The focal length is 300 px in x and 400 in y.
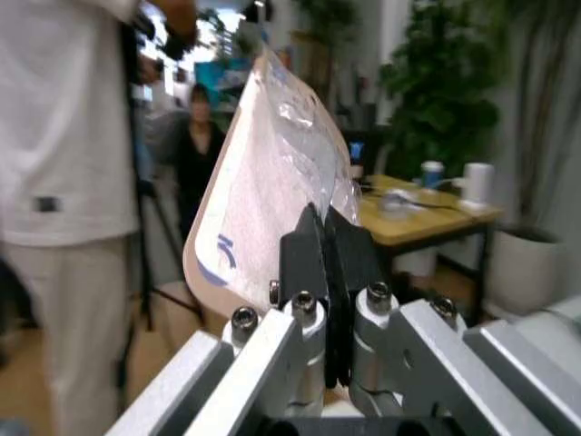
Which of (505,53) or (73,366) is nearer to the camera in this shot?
(73,366)

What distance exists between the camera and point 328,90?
11.598ft

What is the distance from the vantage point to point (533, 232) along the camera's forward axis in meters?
2.023

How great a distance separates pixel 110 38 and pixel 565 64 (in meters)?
2.531

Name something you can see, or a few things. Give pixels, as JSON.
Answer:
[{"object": "pack", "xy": [273, 173]}]

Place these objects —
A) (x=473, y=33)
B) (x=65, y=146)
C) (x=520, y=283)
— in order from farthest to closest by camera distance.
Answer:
(x=473, y=33)
(x=520, y=283)
(x=65, y=146)

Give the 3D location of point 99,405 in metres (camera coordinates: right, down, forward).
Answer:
(-0.564, 0.414, 0.857)

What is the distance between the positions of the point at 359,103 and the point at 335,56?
0.514 m

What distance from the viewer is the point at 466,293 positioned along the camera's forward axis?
7.729 ft

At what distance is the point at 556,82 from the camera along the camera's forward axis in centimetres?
181.2

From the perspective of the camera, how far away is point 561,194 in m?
2.006

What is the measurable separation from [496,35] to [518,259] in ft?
3.903

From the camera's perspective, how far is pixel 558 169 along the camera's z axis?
6.156 feet

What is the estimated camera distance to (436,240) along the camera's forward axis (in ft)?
3.971

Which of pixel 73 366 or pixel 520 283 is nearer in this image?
pixel 73 366

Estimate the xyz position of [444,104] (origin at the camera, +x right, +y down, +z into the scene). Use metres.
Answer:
(1.179, -0.658, 2.240)

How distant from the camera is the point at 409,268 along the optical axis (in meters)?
2.595

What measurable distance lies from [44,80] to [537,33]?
8.490ft
